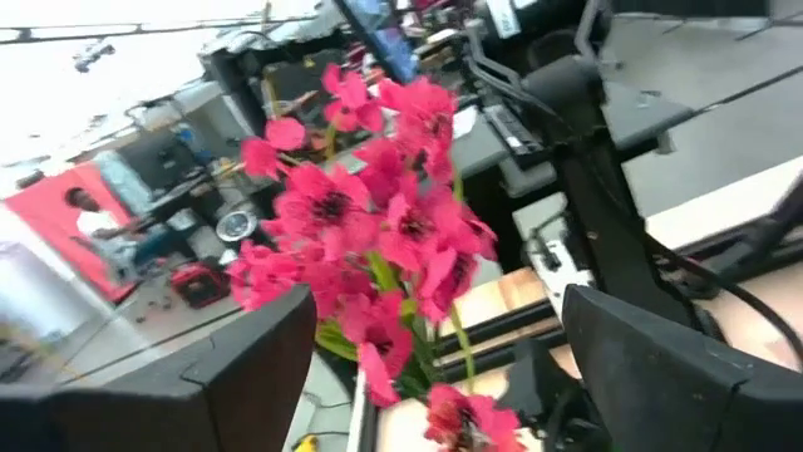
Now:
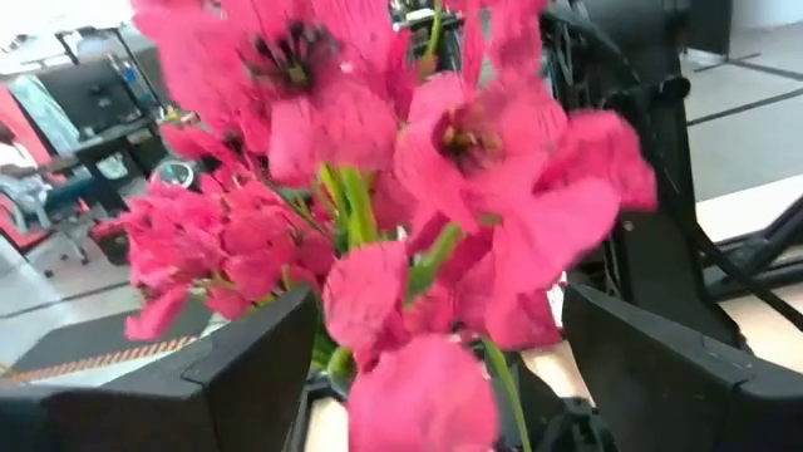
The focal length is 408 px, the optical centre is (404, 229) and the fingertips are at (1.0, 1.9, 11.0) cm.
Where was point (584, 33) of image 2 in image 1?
[528, 104]
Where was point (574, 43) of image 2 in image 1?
[523, 111]
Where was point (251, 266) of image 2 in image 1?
[319, 297]
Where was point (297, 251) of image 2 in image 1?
[348, 284]
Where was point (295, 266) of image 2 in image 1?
[346, 294]
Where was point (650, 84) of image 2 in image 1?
[582, 135]
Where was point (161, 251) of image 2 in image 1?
[266, 296]
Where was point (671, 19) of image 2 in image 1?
[591, 84]
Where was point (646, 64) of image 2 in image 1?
[577, 120]
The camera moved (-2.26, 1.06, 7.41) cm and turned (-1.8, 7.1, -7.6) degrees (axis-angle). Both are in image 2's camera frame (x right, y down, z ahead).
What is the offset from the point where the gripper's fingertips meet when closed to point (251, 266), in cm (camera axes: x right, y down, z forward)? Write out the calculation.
In image 1: (319, 297)
Lens distortion: small
Without the rotation = (319, 297) rotated by (1.8, -7.1, 7.6) degrees = (257, 270)
Disparity in x = 257 - 251 = 6 px, too small to triangulate
Depth by eye ≈ 13.9 cm
Right of the camera = (x - centre x) · depth / focal length = (251 - 404) · 13.9 / 408 = -5.2 cm
Down from the camera = (y - centre y) · depth / focal length = (266 - 229) · 13.9 / 408 = 1.3 cm
Offset = (right, down, depth) - fingertips = (-5.2, 1.3, 13.9) - (1.0, 1.9, 11.0) = (-6.2, -0.6, 2.9) cm
Between the fingers? no
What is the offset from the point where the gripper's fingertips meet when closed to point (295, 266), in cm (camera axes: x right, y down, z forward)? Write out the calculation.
In image 1: (346, 294)
Lens distortion: small
Without the rotation = (346, 294) rotated by (1.8, -7.1, 7.6) degrees = (286, 271)
Disparity in x = 286 - 295 = -9 px, too small to triangulate
Depth by eye ≈ 14.3 cm
Right of the camera = (x - centre x) · depth / focal length = (295 - 404) · 14.3 / 408 = -3.8 cm
Down from the camera = (y - centre y) · depth / focal length = (266 - 229) · 14.3 / 408 = 1.3 cm
Offset = (right, down, depth) - fingertips = (-3.8, 1.3, 14.3) - (1.0, 1.9, 11.0) = (-4.8, -0.6, 3.3) cm
Between the fingers? no
